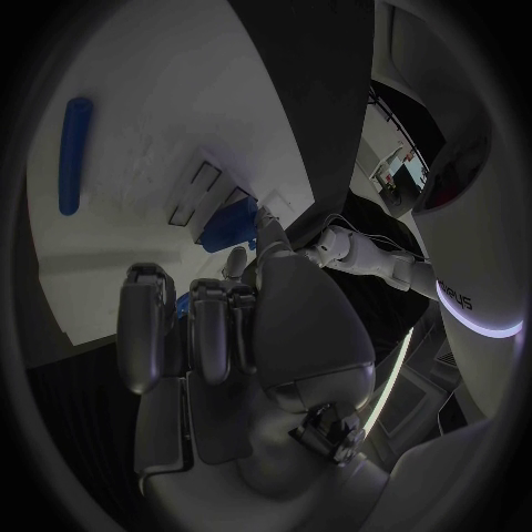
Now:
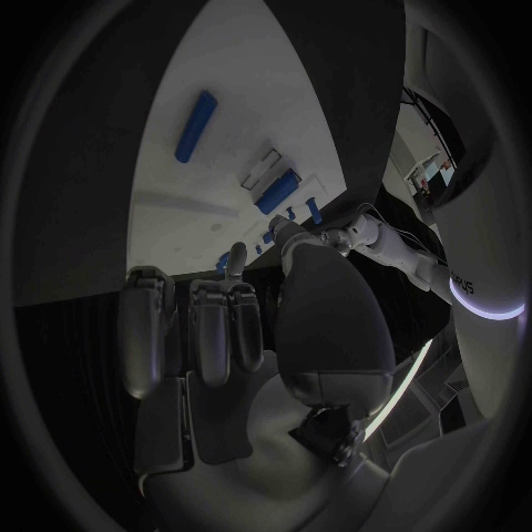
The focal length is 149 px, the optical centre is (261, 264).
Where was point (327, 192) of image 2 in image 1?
[293, 208]
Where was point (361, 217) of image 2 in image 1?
[330, 232]
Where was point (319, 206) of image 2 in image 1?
[285, 226]
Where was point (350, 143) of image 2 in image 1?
[312, 149]
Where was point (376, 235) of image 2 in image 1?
[347, 247]
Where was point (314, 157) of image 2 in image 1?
[265, 174]
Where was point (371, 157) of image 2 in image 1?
[339, 163]
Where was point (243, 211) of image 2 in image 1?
[183, 255]
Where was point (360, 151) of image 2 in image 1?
[325, 157]
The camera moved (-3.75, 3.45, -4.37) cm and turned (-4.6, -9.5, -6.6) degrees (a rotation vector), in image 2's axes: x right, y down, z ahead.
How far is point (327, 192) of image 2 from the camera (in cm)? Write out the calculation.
Match in image 1: (293, 208)
Lens distortion: too large to triangulate
Estimated depth: about 30.2 cm
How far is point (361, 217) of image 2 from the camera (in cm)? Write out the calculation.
Match in image 1: (330, 232)
Lens distortion: too large to triangulate
Estimated depth: about 38.7 cm
